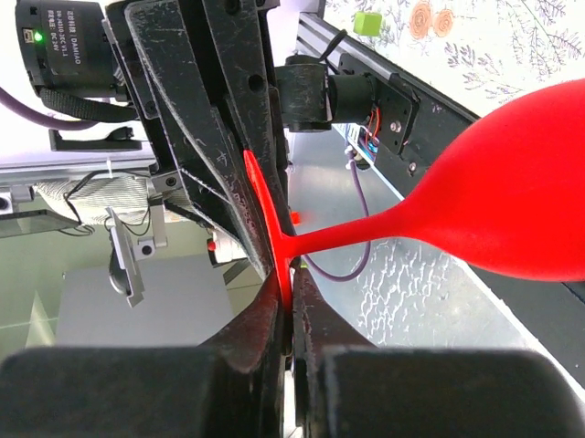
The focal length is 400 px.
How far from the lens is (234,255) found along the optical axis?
1022 millimetres

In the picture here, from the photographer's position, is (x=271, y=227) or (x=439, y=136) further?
(x=439, y=136)

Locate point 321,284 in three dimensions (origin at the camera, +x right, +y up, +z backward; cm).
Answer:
(5.8, -13.1, -79.0)

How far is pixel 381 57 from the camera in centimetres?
52.1

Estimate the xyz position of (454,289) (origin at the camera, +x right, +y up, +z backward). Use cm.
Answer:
(17.6, -7.7, -42.7)

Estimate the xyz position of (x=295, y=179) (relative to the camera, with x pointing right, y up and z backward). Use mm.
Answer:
(7, 86, -866)

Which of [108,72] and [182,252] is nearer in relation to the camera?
[108,72]

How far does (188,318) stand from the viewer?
247.3 cm

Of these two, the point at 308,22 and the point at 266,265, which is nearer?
the point at 266,265

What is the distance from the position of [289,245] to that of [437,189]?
0.186 ft

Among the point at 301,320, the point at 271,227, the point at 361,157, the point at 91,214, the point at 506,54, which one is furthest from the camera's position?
the point at 91,214

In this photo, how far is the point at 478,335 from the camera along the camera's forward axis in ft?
1.314

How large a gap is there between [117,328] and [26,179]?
1842mm

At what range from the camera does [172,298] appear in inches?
100.47

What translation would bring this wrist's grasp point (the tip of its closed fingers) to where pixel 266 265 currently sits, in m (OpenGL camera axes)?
(-0.010, 0.001, -0.012)

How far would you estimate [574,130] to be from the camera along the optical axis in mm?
126

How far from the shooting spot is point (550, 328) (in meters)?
0.322

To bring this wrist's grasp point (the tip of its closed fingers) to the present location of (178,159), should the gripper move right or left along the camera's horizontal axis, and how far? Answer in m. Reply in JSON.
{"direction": "left", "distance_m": 0.057}

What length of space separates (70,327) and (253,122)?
8.522ft

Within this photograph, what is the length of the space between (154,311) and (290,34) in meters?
2.126

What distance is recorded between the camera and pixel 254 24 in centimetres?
16.7

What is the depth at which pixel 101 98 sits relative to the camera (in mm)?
257

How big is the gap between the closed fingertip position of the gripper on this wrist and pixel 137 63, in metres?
0.114

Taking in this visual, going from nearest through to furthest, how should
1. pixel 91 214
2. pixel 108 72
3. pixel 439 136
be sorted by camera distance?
pixel 108 72 < pixel 439 136 < pixel 91 214

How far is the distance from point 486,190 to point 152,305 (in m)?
2.609

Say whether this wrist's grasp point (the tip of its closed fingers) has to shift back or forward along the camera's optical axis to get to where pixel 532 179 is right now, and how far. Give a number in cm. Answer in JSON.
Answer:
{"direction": "back", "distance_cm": 2.3}

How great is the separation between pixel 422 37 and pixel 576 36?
7.02 inches
